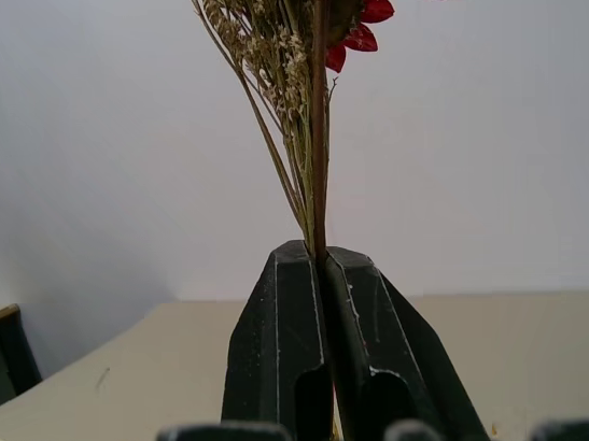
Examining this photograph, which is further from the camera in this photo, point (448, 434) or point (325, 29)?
point (325, 29)

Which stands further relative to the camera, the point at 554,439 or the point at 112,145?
the point at 112,145

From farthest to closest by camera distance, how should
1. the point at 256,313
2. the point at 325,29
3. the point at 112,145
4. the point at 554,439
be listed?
the point at 112,145, the point at 325,29, the point at 256,313, the point at 554,439

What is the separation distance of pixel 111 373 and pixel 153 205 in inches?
11.99

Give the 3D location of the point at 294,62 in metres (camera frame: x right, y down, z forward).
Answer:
(0.000, -0.035, 0.095)

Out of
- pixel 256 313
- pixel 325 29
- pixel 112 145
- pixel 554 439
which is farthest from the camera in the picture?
pixel 112 145

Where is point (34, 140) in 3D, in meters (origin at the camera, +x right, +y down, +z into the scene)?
(-0.516, -0.160, 0.820)

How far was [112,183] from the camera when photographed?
79.0 cm

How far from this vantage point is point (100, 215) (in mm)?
820

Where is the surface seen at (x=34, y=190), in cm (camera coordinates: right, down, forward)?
(-53.8, -6.1, 85.6)

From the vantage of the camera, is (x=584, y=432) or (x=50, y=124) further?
(x=50, y=124)

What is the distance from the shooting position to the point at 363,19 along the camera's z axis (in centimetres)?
10.4

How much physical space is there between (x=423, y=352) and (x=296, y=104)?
5.8 centimetres

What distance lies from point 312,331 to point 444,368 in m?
0.020

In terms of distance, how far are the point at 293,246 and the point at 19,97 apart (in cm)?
93.1

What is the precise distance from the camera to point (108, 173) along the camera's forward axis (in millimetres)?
788

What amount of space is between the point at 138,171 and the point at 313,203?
2.422ft

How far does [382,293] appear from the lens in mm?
72

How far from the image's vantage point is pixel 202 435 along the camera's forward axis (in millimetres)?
46

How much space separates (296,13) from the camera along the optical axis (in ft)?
0.307

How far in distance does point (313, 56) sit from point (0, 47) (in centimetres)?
95.5

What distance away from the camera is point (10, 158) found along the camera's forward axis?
2.796ft

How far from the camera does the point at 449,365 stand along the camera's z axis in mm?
63
